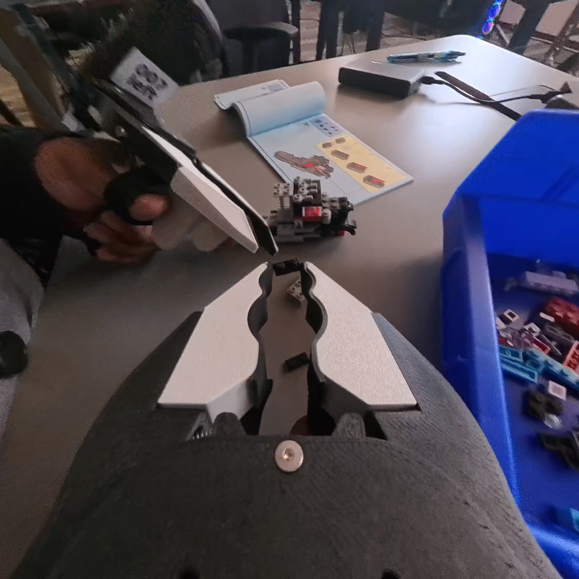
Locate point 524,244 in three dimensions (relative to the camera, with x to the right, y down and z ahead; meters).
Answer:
(0.193, -0.037, 0.199)

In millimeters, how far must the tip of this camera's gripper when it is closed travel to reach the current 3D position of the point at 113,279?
180

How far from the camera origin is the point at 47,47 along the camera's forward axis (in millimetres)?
1552

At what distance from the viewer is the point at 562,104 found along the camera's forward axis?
0.765 ft

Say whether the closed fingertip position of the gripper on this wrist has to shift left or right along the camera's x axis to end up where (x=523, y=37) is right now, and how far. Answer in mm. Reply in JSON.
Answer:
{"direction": "right", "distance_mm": 925}

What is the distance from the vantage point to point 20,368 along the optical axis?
18.0cm

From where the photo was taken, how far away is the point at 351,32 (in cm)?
245.9

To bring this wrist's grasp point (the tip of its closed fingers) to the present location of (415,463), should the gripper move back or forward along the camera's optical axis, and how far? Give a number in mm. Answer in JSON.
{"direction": "back", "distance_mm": 103}

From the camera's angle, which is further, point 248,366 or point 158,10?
point 158,10

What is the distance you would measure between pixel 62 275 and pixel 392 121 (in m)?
0.447

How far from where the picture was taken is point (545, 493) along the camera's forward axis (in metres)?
0.127

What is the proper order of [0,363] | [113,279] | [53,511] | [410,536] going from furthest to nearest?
1. [113,279]
2. [0,363]
3. [53,511]
4. [410,536]

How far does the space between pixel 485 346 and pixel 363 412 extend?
98 mm

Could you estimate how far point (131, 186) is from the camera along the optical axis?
15.7cm

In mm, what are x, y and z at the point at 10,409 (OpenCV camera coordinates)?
(-195, 84, 170)

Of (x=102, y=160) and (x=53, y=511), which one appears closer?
(x=53, y=511)

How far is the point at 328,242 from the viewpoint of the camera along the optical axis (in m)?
0.235

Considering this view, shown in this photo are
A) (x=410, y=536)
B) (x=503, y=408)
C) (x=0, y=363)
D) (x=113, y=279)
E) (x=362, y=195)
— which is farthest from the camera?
(x=362, y=195)

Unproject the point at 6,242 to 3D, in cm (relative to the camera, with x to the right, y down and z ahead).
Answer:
(-25.5, -4.2, 21.9)

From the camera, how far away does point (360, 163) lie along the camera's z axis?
11.75 inches

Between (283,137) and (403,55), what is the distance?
34.1cm

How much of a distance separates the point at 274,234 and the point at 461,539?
0.223 m

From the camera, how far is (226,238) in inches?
8.29

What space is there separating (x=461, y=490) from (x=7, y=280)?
0.309m

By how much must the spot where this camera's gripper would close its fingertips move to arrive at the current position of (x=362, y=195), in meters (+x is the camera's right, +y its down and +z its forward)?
(0.081, -0.088, 0.112)

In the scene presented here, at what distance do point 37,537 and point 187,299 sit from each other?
0.512 feet

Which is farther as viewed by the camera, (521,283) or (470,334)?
(521,283)
